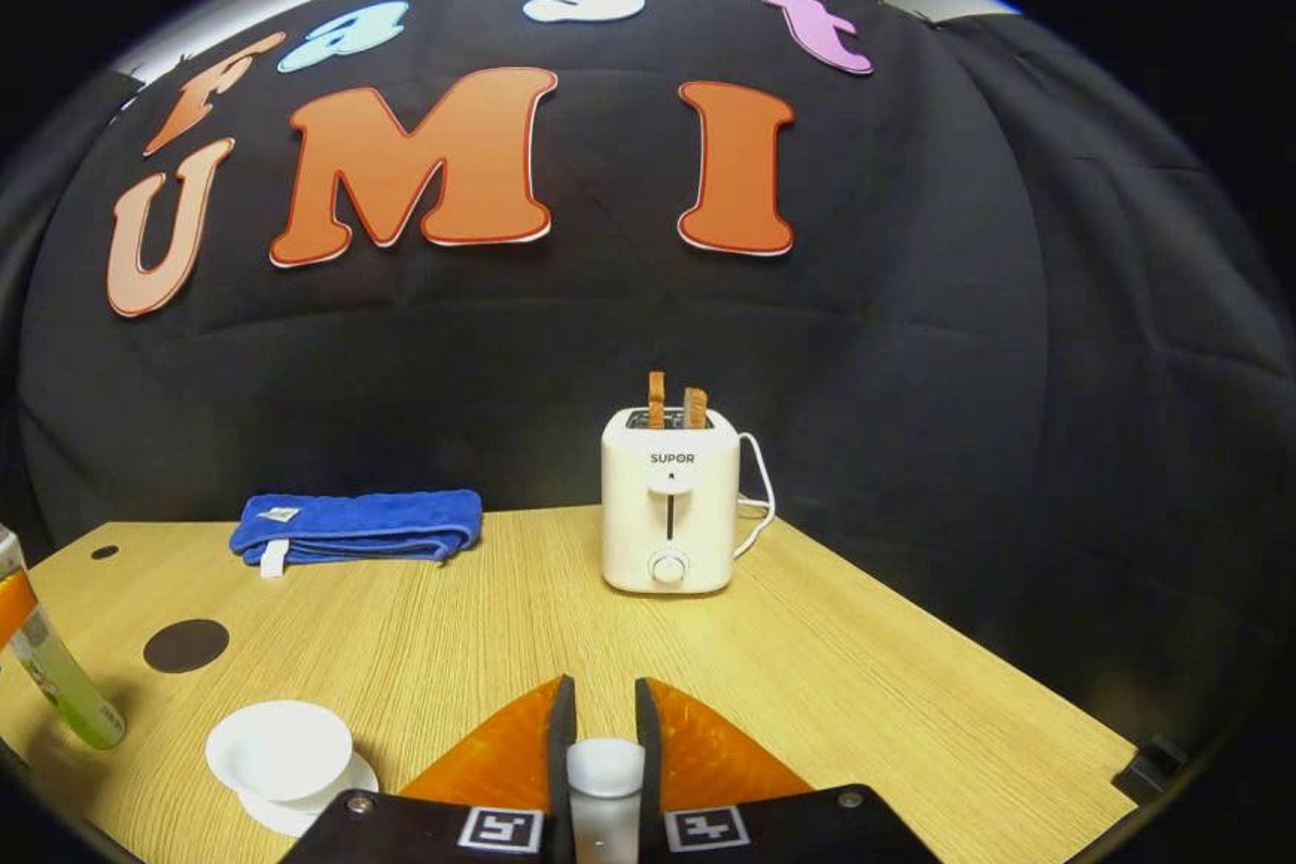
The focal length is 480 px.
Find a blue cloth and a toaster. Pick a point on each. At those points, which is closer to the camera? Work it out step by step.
Blue cloth: pixel (419, 525), depth ≈ 56.4 cm
Toaster: pixel (671, 469), depth ≈ 40.1 cm
Depths: 40.1 < 56.4
Closer to the camera: toaster
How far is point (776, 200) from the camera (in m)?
0.528
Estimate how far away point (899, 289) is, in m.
0.570
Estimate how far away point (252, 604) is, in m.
0.396
